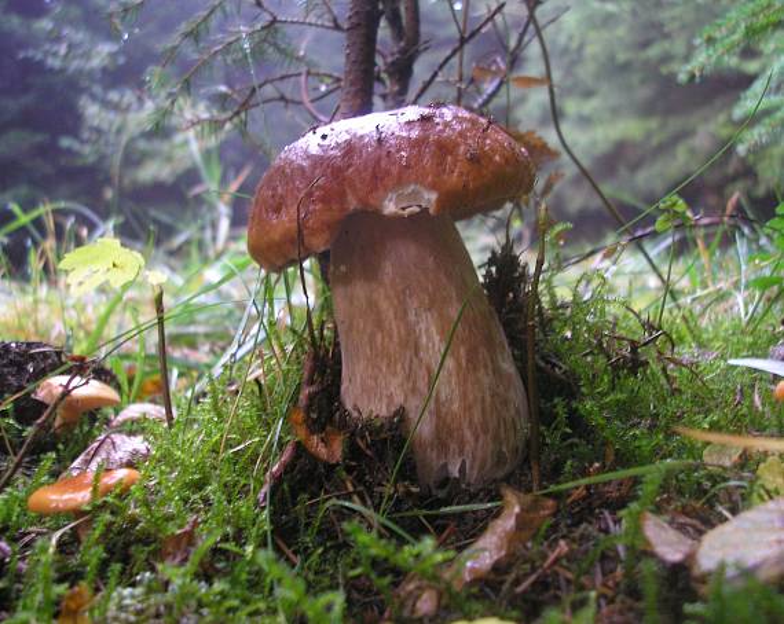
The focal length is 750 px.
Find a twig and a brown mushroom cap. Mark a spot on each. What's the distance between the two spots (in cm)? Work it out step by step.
Twig: at (534, 349), depth ≈ 27.6 cm
Brown mushroom cap: at (383, 175), depth ≈ 27.5 cm
Offset across the image ≈ 8.5 cm
Depth offset = 27.6 - 27.5 = 0.1 cm
Straight-line distance = sqrt(offset across the image^2 + depth offset^2) = sqrt(8.5^2 + 0.1^2) = 8.5 cm
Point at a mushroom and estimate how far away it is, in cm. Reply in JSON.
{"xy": [407, 274], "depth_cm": 31.2}
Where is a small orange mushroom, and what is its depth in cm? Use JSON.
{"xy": [79, 491], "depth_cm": 26.9}
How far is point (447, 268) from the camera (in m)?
0.316
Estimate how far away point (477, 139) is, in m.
0.286
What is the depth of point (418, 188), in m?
0.276
